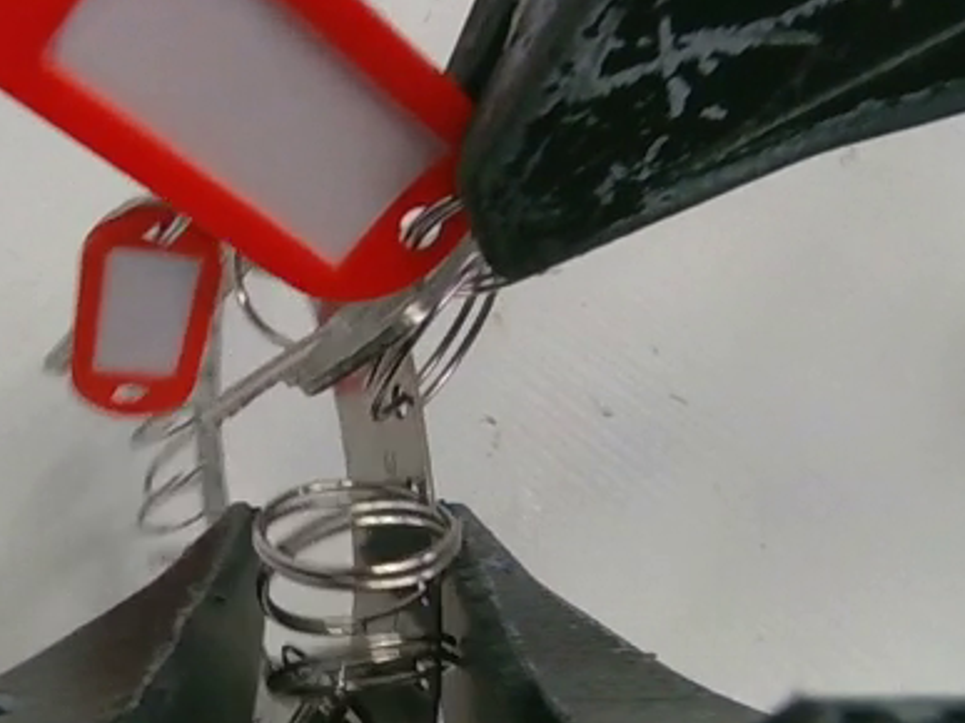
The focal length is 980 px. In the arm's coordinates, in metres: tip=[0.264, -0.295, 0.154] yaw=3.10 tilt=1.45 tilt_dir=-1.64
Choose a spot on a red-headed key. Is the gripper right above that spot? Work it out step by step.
Red-headed key: at (188, 41)
Where the gripper would land: (353, 524)
Gap right in the image ≈ -0.030 m
Gap up in the image ≈ -0.005 m (measured parallel to the ground, though from here the point appears above the landing spot)
Image right, in the arm's axes = (cos(yaw), sin(yaw)) = (cos(3.10), sin(3.10)) = (-0.999, 0.042)
Image up, in the arm's axes = (-sin(yaw), cos(yaw)) = (-0.042, -0.999)
Move = gap right × image right + gap up × image up = -0.030 × (-0.999, 0.042) + (-0.005) × (-0.042, -0.999) = (0.030, 0.004) m
Goal = tip + move = (0.264, -0.295) + (0.030, 0.004) = (0.294, -0.291) m
Distance to move = √(0.030² + 0.004²) = 0.030 m
Lined up (within 0.02 m)? 0.030 ≥ 0.02, so no
